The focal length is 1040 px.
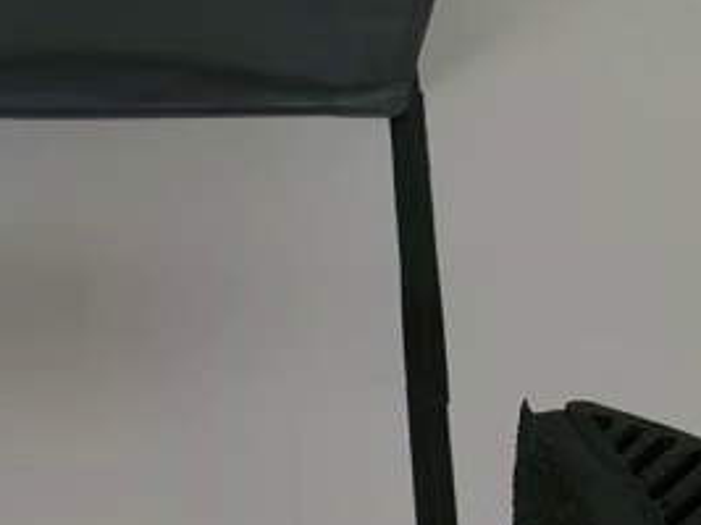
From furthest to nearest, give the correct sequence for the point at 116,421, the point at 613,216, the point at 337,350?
1. the point at 613,216
2. the point at 337,350
3. the point at 116,421

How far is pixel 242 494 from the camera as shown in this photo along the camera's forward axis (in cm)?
43.6

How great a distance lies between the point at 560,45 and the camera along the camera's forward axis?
59.1cm

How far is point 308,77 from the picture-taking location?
0.53 meters

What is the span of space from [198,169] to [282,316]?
9.2 cm

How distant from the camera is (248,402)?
1.503 ft

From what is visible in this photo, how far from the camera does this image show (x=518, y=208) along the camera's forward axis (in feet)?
1.74

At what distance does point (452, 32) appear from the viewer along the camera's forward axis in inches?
23.08

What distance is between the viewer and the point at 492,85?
0.57 m

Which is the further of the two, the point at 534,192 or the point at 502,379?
the point at 534,192

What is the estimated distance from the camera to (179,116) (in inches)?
20.93

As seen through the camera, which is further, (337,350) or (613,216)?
(613,216)

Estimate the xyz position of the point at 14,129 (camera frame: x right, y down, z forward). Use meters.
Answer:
(-0.170, -0.067, 0.518)

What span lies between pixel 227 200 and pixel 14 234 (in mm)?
105

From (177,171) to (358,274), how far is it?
10.5cm

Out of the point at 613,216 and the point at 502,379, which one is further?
the point at 613,216

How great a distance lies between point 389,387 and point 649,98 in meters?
0.23

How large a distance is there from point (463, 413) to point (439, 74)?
0.20 m

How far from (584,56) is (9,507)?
0.39 m

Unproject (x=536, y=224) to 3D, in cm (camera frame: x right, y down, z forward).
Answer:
(9.1, -1.8, 52.8)

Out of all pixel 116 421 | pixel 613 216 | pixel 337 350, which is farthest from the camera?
pixel 613 216

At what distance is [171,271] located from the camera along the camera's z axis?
488 mm

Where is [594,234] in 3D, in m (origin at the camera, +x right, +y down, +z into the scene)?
(0.120, -0.013, 0.530)
